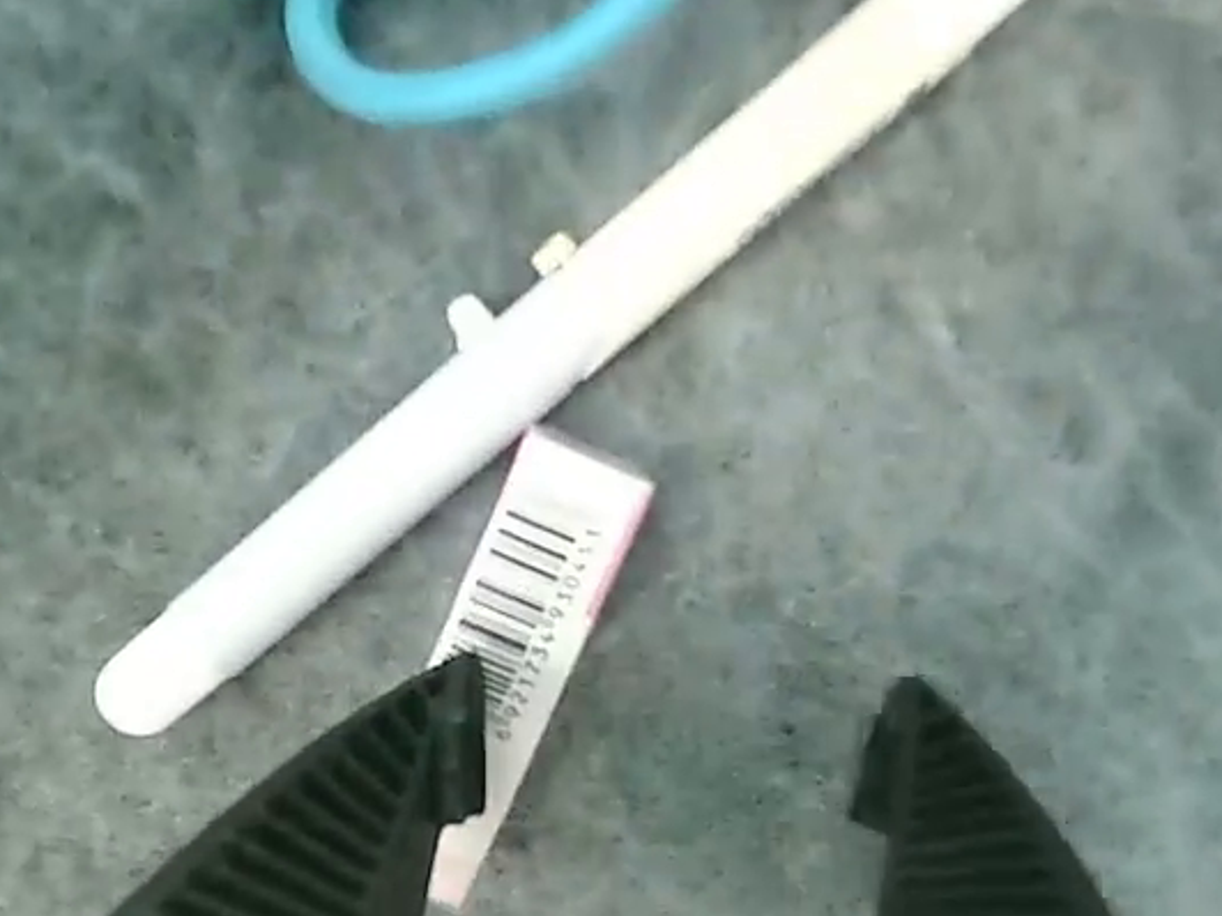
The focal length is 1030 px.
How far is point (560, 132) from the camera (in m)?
0.122
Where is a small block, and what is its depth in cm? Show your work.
Pixel: (530, 601)
Edge pixels: (435, 639), (561, 696)
Apparent size = √((561 - 435)² + (696 - 639)²) = 138 px
Physical size ≈ 1.6 cm
Distance from the camera = focal length · physical size / apparent size = 1030 · 1.6 / 138 = 11.9 cm
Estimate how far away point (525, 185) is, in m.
0.124
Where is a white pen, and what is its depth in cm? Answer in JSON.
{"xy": [574, 346], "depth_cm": 11.8}
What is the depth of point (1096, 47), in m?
0.120
